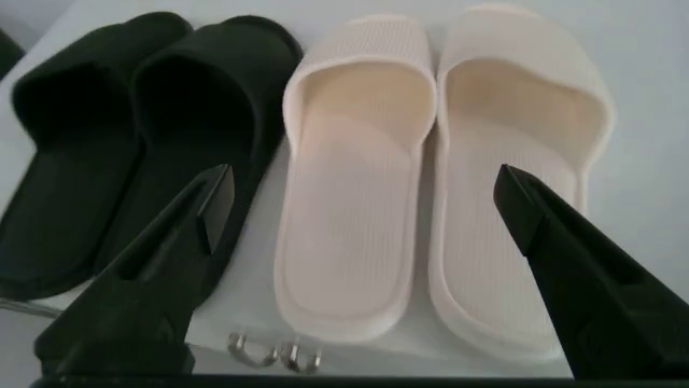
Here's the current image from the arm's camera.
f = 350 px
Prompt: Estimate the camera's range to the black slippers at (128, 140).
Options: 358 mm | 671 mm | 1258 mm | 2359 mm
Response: 358 mm

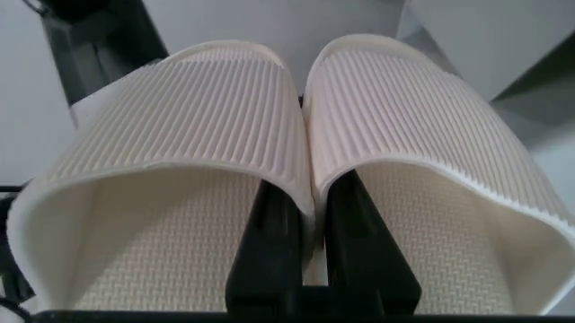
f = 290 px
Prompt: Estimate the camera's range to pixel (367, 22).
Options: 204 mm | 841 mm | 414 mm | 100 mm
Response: 841 mm

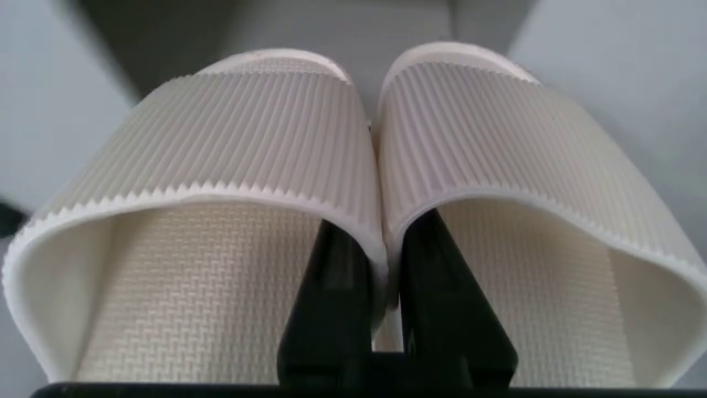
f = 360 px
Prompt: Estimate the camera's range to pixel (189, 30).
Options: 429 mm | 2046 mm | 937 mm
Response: 429 mm

